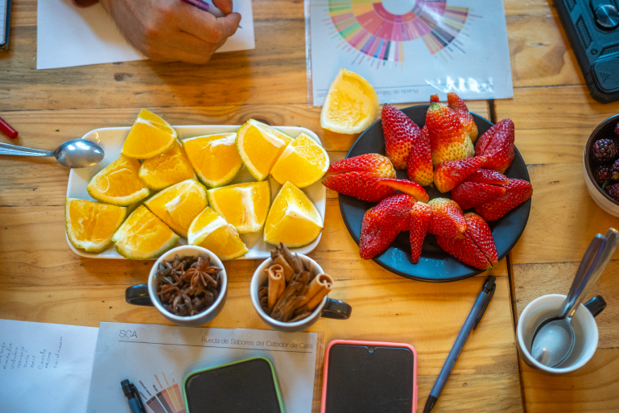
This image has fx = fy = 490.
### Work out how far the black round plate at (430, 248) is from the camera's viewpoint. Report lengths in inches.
18.3 inches.

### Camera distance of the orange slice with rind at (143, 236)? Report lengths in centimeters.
46.1 centimeters.

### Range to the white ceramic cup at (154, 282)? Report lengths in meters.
0.424 meters.

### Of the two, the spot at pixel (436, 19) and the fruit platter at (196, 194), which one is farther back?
The spot at pixel (436, 19).

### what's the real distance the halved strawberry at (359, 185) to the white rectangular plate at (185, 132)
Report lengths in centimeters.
18.4 centimeters.

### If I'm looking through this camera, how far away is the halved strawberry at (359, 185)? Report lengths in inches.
18.2 inches.

